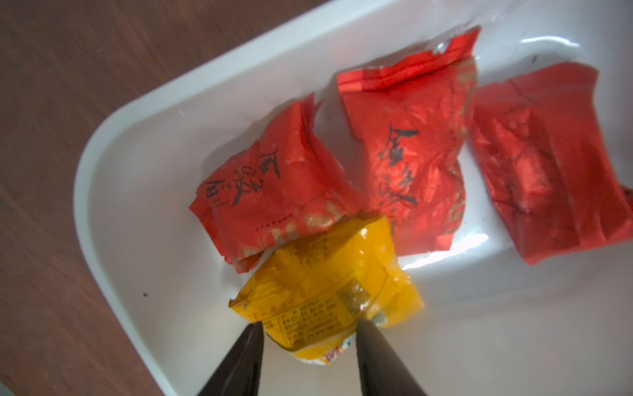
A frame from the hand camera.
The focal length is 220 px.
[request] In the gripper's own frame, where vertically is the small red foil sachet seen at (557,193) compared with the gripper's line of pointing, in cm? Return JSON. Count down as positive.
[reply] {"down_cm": -4.5}
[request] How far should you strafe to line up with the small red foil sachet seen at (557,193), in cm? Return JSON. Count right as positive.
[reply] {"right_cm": 11.5}
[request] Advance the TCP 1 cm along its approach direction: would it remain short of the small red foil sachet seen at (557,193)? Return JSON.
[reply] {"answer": true}
